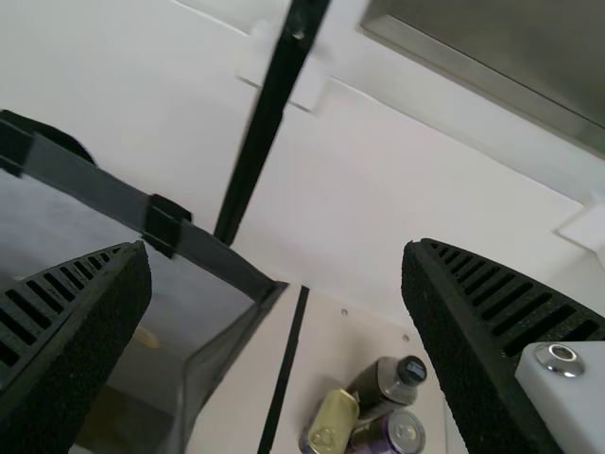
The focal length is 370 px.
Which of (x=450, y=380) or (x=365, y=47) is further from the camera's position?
(x=365, y=47)

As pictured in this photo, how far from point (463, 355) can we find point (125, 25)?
53.6cm

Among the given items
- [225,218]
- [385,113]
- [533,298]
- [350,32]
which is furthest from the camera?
[225,218]

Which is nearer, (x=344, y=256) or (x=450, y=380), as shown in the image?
(x=450, y=380)

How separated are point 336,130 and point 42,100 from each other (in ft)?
1.481

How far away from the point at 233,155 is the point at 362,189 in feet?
0.659

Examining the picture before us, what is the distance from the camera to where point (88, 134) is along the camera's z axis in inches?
23.20

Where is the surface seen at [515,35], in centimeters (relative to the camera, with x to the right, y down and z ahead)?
(30.9, -27.7, 53.4)

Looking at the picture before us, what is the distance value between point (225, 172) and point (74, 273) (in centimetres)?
50.9

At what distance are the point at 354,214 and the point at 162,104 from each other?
327mm

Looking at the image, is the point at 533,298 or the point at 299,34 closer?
the point at 533,298

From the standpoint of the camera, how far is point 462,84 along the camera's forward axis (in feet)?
1.880

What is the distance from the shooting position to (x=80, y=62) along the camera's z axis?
50.5cm

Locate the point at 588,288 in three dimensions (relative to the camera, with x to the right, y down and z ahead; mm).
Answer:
(405, 88, 522)

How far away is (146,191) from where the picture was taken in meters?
0.650

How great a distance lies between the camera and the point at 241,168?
1.861 feet

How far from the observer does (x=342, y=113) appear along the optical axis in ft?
1.580

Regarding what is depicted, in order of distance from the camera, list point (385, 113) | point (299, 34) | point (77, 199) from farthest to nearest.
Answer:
point (385, 113)
point (299, 34)
point (77, 199)

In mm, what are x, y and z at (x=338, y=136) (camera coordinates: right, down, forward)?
(48, -122, 504)

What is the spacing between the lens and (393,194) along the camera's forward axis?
549mm

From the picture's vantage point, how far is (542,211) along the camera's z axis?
51.8 cm

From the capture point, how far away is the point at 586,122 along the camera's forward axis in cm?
56.9

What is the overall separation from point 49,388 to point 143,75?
1.704 ft
